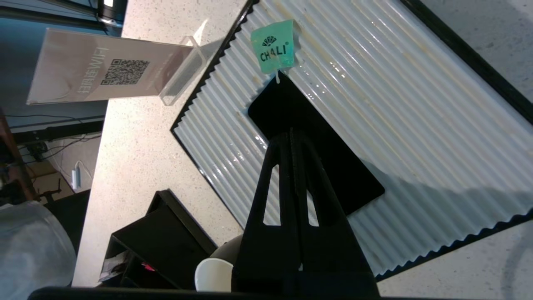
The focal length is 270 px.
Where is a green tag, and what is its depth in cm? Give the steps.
Pixel: (273, 46)
Edge pixels: (270, 23), (285, 68)
Size in pixels = √((285 − 270)² + (68 − 23)²) = 47 px
Real size ≈ 2.0 cm
Distance = focal length × real size / size in pixels = 270 × 2.0 / 47 = 11.5 cm
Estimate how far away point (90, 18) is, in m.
1.32
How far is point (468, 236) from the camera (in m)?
0.10
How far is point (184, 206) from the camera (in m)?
0.43
